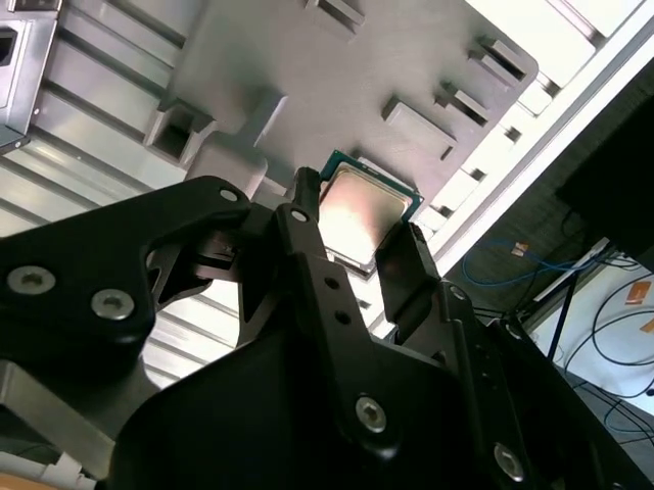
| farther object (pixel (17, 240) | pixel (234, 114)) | pixel (234, 114) |
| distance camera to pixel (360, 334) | 3.1 inches |
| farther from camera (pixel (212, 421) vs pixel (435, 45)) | pixel (435, 45) |
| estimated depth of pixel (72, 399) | 2.3 inches |
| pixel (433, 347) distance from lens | 4.0 inches |
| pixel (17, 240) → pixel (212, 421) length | 1.8 inches |
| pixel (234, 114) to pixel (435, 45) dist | 5.9 inches |
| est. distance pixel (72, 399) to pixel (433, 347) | 3.0 inches |
